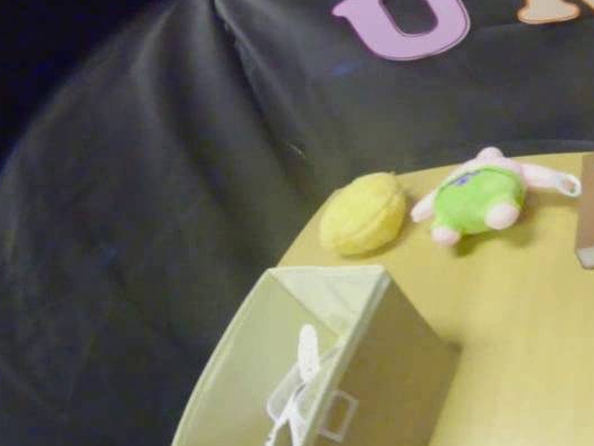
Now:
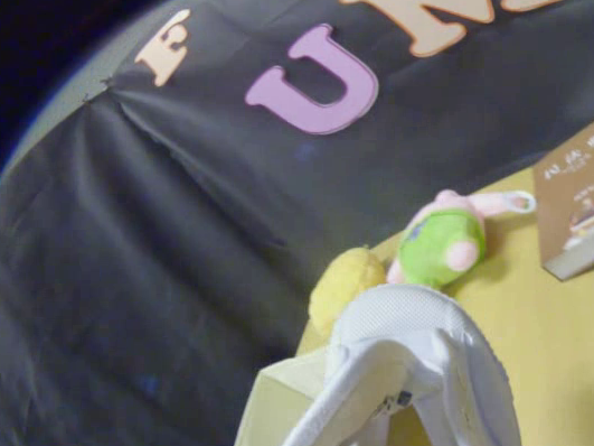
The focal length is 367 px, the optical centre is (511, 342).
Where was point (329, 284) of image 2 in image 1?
[348, 200]
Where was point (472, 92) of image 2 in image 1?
[558, 68]
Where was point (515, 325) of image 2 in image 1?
[528, 296]
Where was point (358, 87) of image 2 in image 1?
[447, 29]
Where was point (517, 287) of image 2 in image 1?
[539, 258]
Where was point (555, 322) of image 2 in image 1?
[568, 304]
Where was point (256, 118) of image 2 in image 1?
[333, 28]
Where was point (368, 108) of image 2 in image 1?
[446, 49]
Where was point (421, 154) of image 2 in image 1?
[475, 105]
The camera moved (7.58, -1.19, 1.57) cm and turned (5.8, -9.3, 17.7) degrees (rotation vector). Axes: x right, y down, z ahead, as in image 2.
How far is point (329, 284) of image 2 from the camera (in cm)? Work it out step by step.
Match in image 1: (348, 200)
Lens distortion: too large to triangulate
Estimated depth ~ 59.6 cm
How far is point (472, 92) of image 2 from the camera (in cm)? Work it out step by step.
Match in image 1: (558, 68)
Lens distortion: too large to triangulate
Estimated depth ~ 58.7 cm
